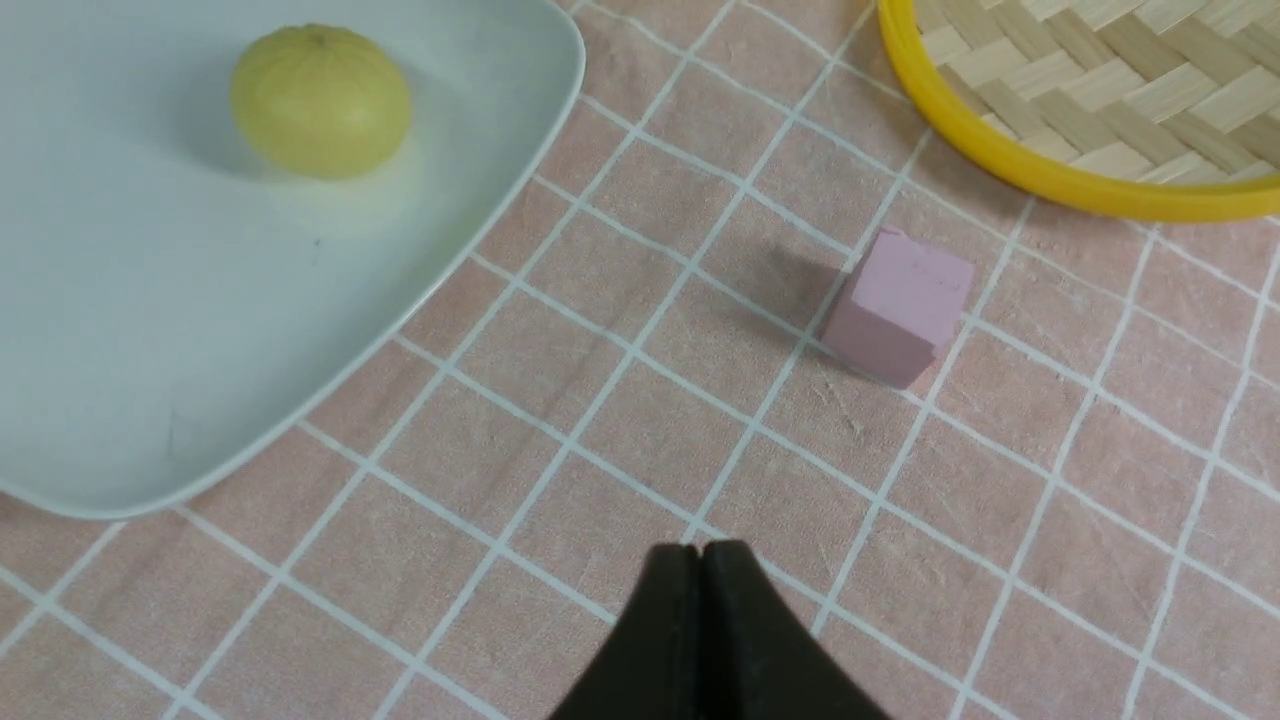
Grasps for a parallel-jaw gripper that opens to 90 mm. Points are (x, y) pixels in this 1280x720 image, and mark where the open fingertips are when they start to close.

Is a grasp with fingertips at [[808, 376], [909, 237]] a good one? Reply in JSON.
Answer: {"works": true}

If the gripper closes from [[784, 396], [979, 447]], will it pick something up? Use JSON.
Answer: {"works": false, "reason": "misses"}

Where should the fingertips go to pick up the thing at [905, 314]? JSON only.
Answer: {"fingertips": [[810, 285], [959, 355]]}

